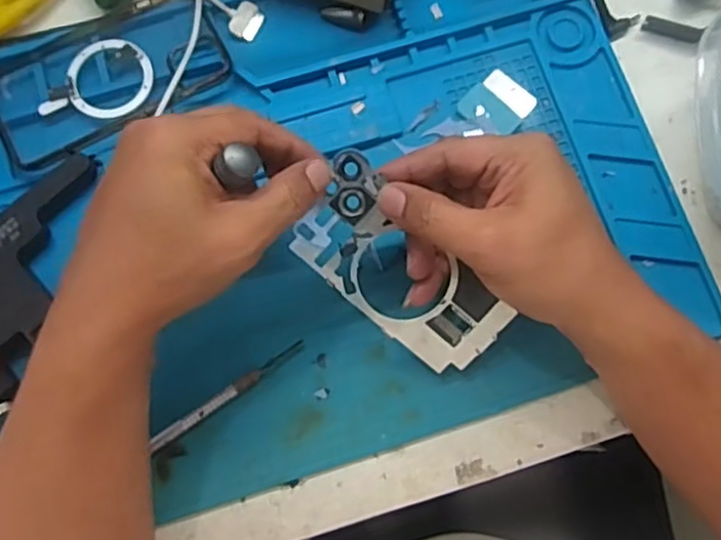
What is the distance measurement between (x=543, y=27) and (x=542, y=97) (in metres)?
0.052

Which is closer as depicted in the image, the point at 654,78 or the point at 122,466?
the point at 122,466

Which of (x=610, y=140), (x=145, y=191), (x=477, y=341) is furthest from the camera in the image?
(x=610, y=140)

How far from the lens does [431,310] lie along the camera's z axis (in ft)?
1.302

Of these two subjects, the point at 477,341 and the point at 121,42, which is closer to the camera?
the point at 477,341

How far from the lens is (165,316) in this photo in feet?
1.065

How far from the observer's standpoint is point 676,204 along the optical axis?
1.425 ft

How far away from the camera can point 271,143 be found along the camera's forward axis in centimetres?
35.8

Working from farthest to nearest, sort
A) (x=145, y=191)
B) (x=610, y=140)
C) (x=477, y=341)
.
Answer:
1. (x=610, y=140)
2. (x=477, y=341)
3. (x=145, y=191)

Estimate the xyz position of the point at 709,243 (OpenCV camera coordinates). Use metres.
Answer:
(0.224, -0.017, 0.431)

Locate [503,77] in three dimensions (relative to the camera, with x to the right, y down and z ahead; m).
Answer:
(0.096, -0.130, 0.459)

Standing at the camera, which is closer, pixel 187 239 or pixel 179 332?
pixel 187 239

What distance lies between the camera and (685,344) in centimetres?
34.0

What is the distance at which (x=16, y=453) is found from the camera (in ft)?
1.058

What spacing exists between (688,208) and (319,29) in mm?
274

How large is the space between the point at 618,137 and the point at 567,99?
4.2 centimetres

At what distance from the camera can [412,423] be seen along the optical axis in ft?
1.369

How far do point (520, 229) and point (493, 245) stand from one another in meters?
0.015

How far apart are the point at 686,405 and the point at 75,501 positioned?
11.85 inches

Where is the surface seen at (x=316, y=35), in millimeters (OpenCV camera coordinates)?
(-29, -160, 472)

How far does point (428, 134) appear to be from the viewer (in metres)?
0.452

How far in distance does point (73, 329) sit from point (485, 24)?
1.070 feet

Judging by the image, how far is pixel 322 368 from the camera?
425 mm
